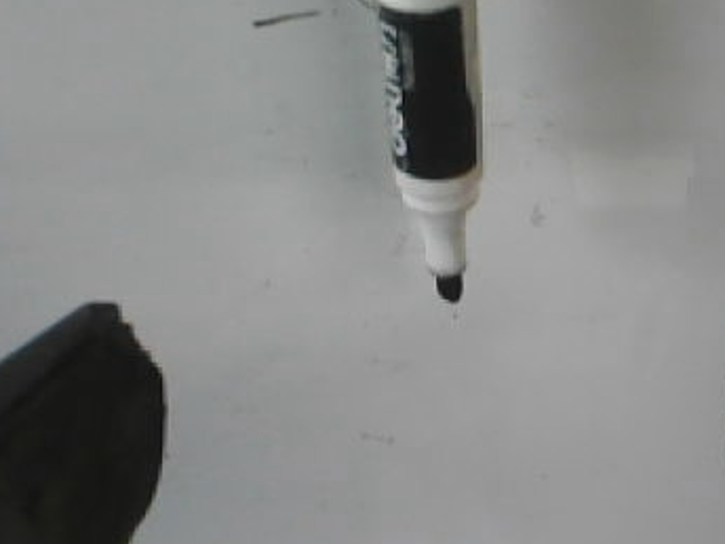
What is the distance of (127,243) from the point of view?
20.3 cm

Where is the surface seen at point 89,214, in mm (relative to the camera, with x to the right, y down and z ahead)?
(-50, -11, 197)

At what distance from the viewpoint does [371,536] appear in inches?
10.71

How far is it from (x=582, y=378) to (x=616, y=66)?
0.271 ft

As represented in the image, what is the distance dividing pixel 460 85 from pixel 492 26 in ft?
0.09

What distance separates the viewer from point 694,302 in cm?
22.2

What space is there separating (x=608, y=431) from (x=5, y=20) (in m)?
0.16

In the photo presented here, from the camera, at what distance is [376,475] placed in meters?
0.26

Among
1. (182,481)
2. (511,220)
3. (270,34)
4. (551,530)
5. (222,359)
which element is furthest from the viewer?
(551,530)

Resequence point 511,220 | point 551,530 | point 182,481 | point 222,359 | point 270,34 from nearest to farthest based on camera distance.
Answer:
point 270,34, point 511,220, point 222,359, point 182,481, point 551,530

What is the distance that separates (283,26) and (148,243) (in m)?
0.05

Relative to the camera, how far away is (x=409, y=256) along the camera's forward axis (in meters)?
0.21

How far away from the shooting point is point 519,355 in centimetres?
23.0

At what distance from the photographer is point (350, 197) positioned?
0.20 m

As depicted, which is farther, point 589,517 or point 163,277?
point 589,517

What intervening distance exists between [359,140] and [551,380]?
8.0 cm

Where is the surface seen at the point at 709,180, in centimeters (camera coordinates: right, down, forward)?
(6.8, -1.8, 19.9)

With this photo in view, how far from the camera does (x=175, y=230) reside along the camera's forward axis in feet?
0.66

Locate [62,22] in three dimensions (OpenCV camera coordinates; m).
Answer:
(-0.049, -0.041, 0.171)

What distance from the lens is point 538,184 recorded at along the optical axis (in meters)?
0.20

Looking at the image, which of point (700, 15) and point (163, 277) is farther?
point (163, 277)

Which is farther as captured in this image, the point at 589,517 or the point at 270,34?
the point at 589,517

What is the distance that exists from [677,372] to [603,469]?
36mm
